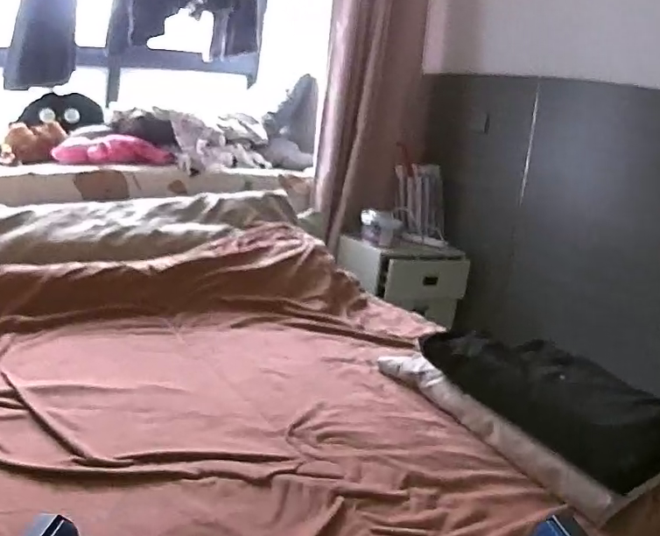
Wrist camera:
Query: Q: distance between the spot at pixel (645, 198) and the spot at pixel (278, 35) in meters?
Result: 2.01 m
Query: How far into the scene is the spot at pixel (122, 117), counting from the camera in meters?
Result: 2.01 m
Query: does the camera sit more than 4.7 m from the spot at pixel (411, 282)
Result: no
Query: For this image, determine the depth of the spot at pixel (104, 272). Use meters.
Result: 1.01 m
